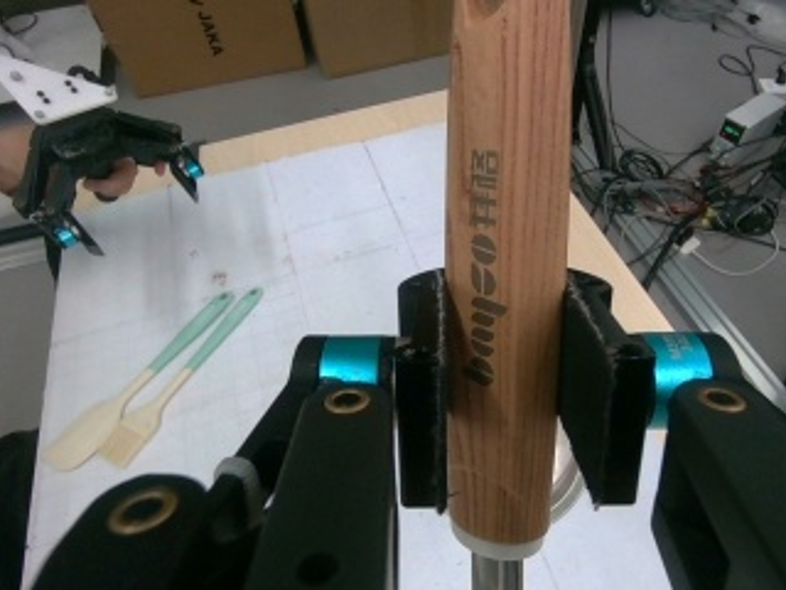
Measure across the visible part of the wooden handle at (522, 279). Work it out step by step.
Physical size ≈ 2.0 cm
Edges: (449, 278), (564, 281)
Size in the image = sqrt((564 - 449)^2 + (281 - 278)^2) = 115 px
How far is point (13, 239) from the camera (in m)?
1.479
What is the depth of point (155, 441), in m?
0.461
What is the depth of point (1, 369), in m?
1.234
